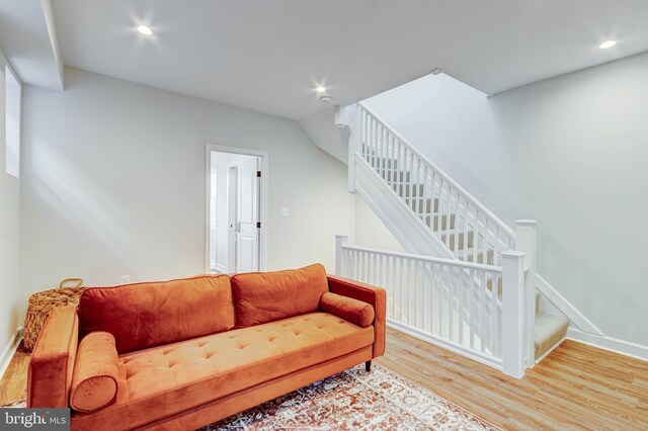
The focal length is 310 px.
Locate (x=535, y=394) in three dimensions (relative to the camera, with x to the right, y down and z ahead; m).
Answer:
(1.43, 1.21, 2.13)

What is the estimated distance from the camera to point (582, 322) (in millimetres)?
3053

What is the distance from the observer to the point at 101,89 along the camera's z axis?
3.19 metres

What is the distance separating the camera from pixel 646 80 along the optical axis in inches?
106

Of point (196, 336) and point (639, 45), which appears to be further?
point (639, 45)

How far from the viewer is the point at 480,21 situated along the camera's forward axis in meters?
2.23

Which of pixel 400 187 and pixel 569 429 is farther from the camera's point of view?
pixel 400 187

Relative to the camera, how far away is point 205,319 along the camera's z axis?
6.86ft

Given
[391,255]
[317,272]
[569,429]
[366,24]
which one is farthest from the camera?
[391,255]

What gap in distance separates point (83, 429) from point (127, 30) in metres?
2.59

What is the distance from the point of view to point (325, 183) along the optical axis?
5.10 metres

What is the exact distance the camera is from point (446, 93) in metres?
4.20

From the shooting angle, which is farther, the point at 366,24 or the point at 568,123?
the point at 568,123

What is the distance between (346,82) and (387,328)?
8.62ft

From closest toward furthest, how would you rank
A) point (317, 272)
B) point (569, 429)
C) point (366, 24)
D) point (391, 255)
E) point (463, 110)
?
1. point (569, 429)
2. point (366, 24)
3. point (317, 272)
4. point (391, 255)
5. point (463, 110)

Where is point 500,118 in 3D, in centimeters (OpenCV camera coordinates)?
(205, -112, 364)

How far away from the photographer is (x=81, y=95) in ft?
10.1

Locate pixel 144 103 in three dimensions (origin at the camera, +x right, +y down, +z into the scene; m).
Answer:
(-1.98, -1.23, 3.45)

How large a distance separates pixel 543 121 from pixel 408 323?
8.35 feet

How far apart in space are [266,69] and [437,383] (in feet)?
9.98

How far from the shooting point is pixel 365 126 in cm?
414

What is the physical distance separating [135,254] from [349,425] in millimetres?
2832

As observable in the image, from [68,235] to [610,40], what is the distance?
5.05 m
